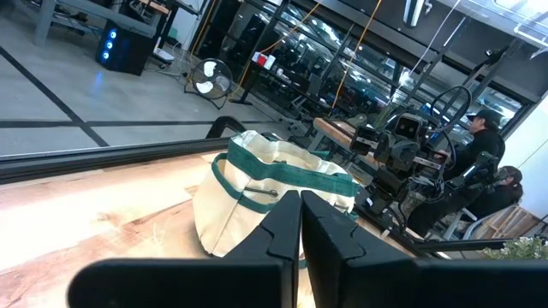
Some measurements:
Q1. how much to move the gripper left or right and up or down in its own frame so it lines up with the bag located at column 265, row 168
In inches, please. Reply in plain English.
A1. The sideways and vertical offset from the gripper's axis to the bag located at column 265, row 168 is 0.9 inches to the left and 2.2 inches down.

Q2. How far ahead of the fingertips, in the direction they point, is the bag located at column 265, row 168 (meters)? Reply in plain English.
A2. The along-axis distance from the fingertips to the bag located at column 265, row 168 works out to 0.176 meters.

